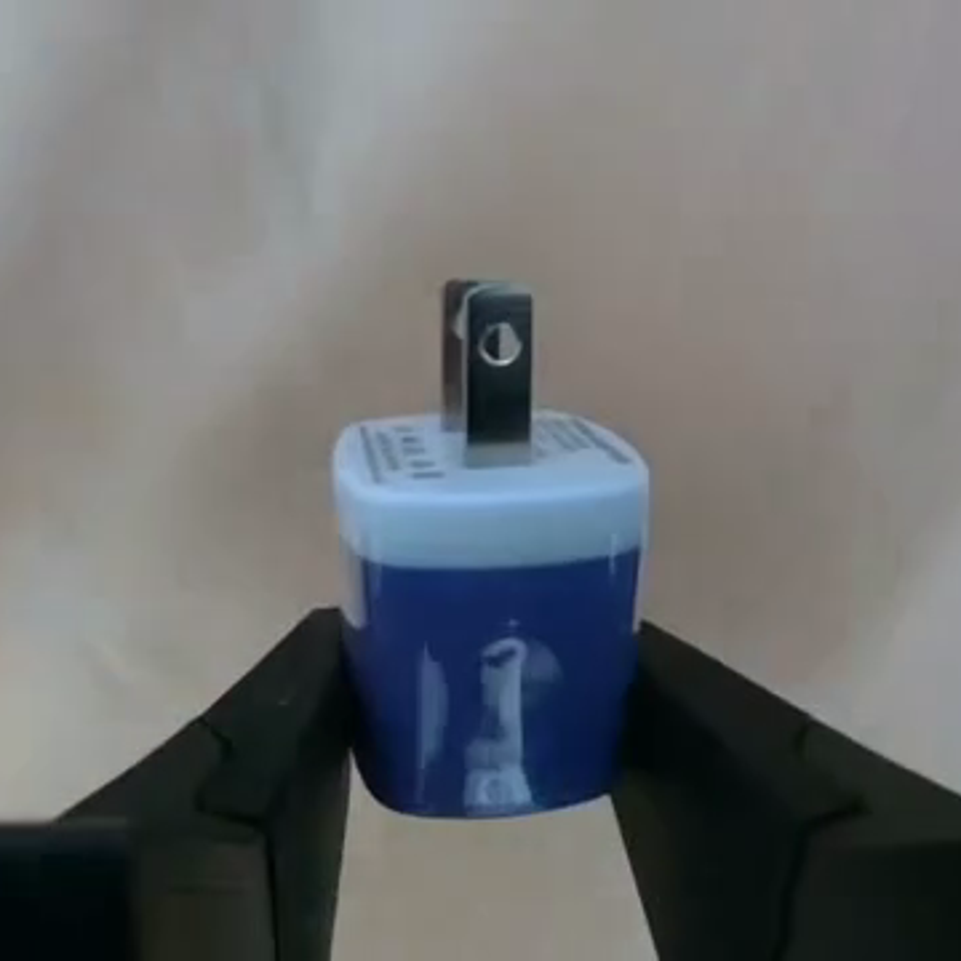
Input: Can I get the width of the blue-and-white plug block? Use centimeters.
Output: Approx. 2.8 centimeters.
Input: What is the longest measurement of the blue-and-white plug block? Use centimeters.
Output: Approx. 5.1 centimeters.
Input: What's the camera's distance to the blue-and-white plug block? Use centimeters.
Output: Approx. 8.0 centimeters.
